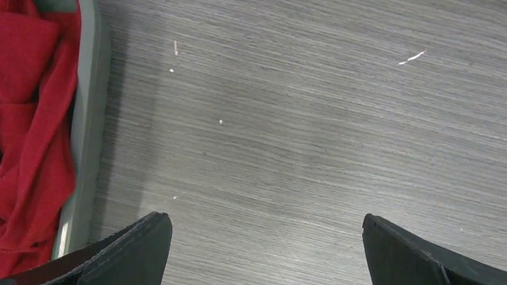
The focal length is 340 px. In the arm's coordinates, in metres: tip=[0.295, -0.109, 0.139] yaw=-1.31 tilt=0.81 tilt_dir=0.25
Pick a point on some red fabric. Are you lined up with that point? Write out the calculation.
Red fabric: pixel (38, 44)
Spot straight below the gripper: (265, 195)
Gap right in the image ≈ -0.148 m
Gap up in the image ≈ 0.105 m
Image right, in the arm's axes = (cos(yaw), sin(yaw)) = (cos(-1.31), sin(-1.31)) = (0.258, -0.966)
Image up, in the arm's axes = (-sin(yaw), cos(yaw)) = (0.966, 0.258)
Move = gap right * image right + gap up * image up = -0.148 * (0.258, -0.966) + 0.105 * (0.966, 0.258) = (0.063, 0.170) m
Target = tip + move = (0.295, -0.109) + (0.063, 0.170) = (0.358, 0.061) m
Distance to move = sqrt(0.063^2 + 0.170^2) = 0.181 m
Lined up (within 0.02 m)? 0.181 >= 0.02, so no
